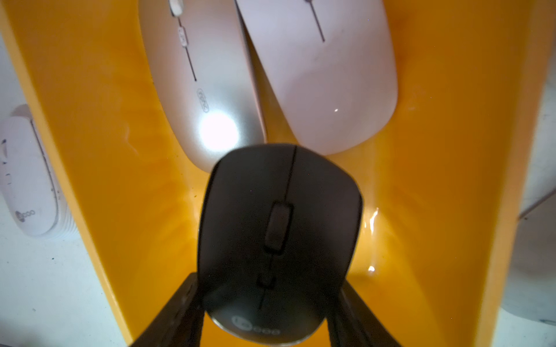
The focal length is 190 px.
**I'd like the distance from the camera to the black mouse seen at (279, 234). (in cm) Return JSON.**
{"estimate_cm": 7.5}

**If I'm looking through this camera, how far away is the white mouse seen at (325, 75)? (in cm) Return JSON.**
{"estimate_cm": 9.7}

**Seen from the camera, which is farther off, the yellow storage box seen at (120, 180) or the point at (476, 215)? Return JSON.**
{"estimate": "yellow storage box seen at (120, 180)"}

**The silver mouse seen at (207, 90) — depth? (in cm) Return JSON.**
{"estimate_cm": 10.3}

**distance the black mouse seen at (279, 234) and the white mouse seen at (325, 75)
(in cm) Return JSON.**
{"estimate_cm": 7.5}

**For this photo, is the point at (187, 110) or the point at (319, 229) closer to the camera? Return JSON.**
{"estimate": "point at (319, 229)"}

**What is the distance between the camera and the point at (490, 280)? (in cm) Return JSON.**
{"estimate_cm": 7.0}

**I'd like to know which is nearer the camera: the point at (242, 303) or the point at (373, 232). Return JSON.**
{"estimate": "point at (242, 303)"}

